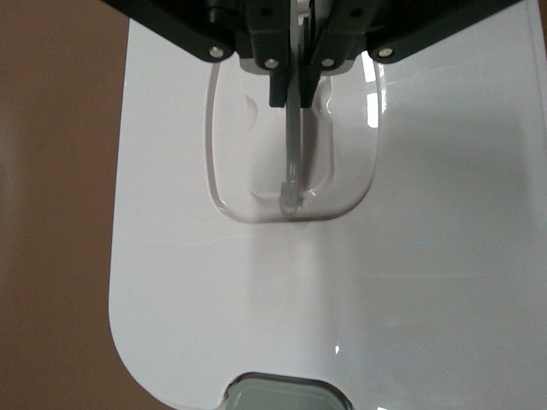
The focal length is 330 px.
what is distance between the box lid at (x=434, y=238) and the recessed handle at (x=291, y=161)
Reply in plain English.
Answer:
Looks like 83 mm.
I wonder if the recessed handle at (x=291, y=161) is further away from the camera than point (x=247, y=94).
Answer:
no
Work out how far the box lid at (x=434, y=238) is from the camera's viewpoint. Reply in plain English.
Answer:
168 mm from the camera.
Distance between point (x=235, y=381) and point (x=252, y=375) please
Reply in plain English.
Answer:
Straight line: 12 mm.
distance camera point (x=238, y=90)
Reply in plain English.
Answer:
Estimated at 213 mm.
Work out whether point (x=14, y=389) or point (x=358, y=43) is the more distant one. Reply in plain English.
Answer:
Looks like point (x=14, y=389).
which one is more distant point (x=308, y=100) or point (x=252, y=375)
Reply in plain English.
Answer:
My answer is point (x=252, y=375).
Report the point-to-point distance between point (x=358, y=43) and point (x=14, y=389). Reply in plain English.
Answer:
It's about 497 mm.
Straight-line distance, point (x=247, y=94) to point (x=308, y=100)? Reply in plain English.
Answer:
Roughly 69 mm.
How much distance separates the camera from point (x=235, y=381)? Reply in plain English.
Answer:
Its depth is about 181 mm.
